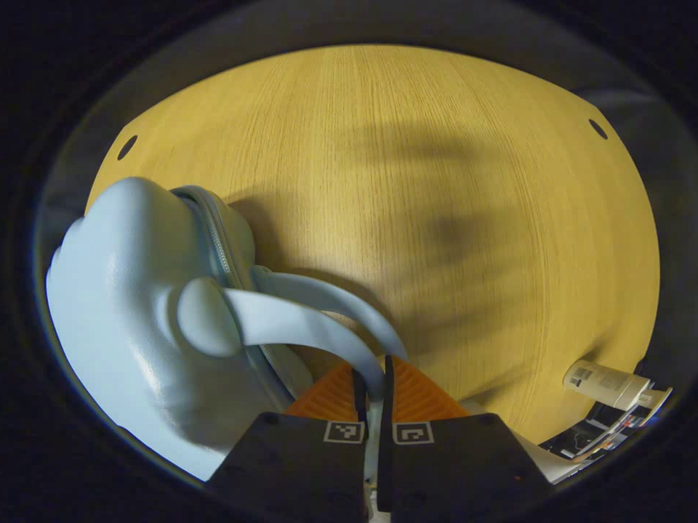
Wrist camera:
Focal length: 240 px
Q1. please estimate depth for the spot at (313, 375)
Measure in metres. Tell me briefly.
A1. 0.167 m from the camera.

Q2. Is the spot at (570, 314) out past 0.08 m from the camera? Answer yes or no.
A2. Yes.

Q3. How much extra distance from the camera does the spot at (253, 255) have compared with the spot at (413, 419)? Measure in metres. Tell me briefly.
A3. 0.097 m behind.

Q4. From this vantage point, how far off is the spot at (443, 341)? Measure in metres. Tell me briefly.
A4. The spot at (443, 341) sits about 0.165 m away.

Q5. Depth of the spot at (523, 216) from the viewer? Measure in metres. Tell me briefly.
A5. Close to 0.168 m.

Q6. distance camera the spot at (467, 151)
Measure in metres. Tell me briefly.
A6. That's 0.174 m.

